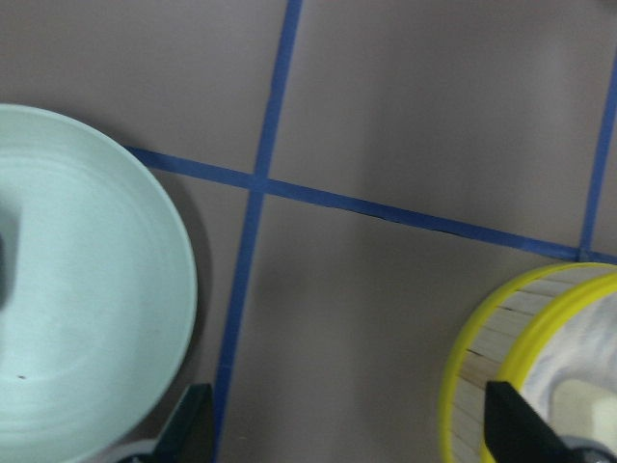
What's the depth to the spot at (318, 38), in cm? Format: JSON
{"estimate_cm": 29.8}
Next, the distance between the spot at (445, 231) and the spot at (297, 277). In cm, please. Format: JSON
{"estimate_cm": 10.9}
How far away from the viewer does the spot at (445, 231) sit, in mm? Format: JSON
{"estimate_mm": 312}
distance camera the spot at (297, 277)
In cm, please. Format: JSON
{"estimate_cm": 29.3}
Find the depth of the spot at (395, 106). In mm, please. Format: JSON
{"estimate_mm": 307}
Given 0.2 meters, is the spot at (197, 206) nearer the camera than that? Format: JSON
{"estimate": false}
